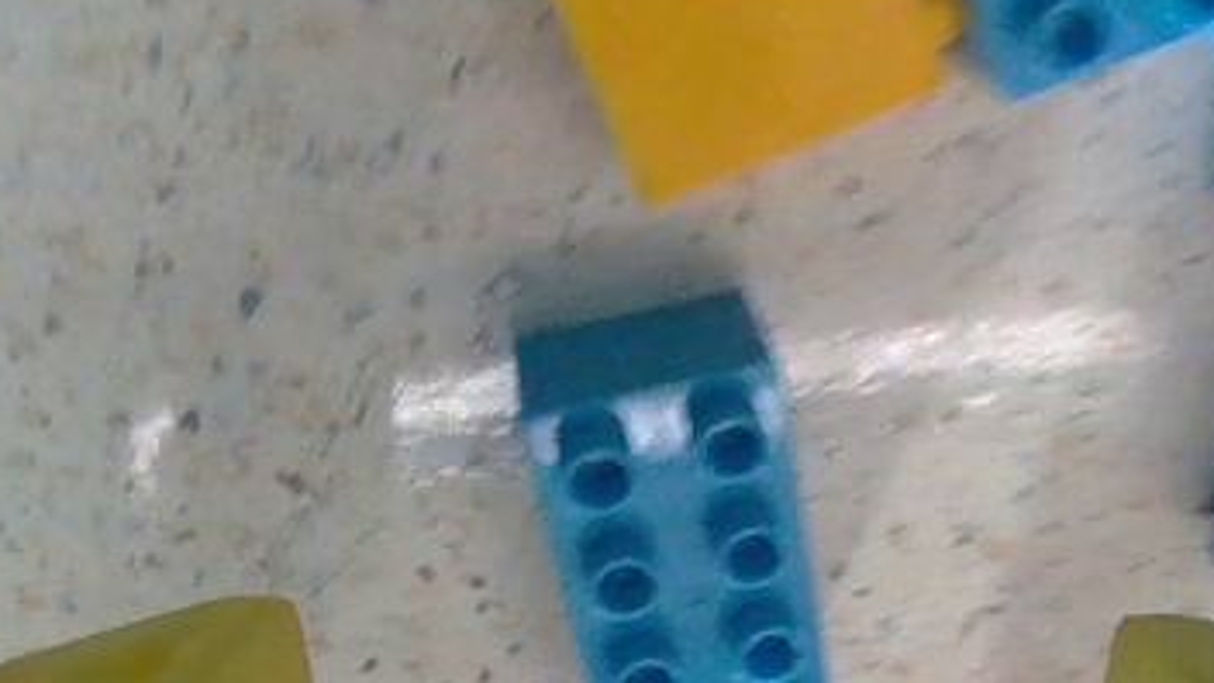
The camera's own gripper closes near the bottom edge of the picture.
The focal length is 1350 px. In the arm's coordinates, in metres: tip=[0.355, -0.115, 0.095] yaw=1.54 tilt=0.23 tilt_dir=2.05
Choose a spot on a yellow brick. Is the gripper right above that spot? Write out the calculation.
Yellow brick: pixel (757, 12)
Going straight down, the gripper lands at: (574, 231)
Offset right in the picture ≈ 0.019 m
Offset up in the picture ≈ 0.032 m
Picture right, in the arm's axes = (cos(yaw), sin(yaw)) = (cos(1.54), sin(1.54)) = (0.031, 1.000)
Picture up, in the arm's axes = (-sin(yaw), cos(yaw)) = (-1.000, 0.031)
Move = offset right × picture right + offset up × picture up = 0.019 × (0.031, 1.000) + 0.032 × (-1.000, 0.031) = (-0.031, 0.020) m
Goal = tip + move = (0.355, -0.115) + (-0.031, 0.020) = (0.324, -0.095) m
Length of the move = √((-0.031)² + 0.020²) = 0.037 m
Lined up (within 0.02 m)? 0.037 ≥ 0.02, so no
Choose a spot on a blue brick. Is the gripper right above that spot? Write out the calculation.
Blue brick: pixel (670, 536)
Going straight down, the gripper lands at: (574, 231)
Offset right in the picture ≈ 0.009 m
Offset up in the picture ≈ -0.034 m
Picture right, in the arm's axes = (cos(yaw), sin(yaw)) = (cos(1.54), sin(1.54)) = (0.031, 1.000)
Picture up, in the arm's axes = (-sin(yaw), cos(yaw)) = (-1.000, 0.031)
Move = offset right × picture right + offset up × picture up = 0.009 × (0.031, 1.000) + (-0.034) × (-1.000, 0.031) = (0.034, 0.008) m
Goal = tip + move = (0.355, -0.115) + (0.034, 0.008) = (0.389, -0.107) m
Length of the move = √(0.034² + 0.008²) = 0.035 m
Lined up (within 0.02 m)? 0.035 ≥ 0.02, so no
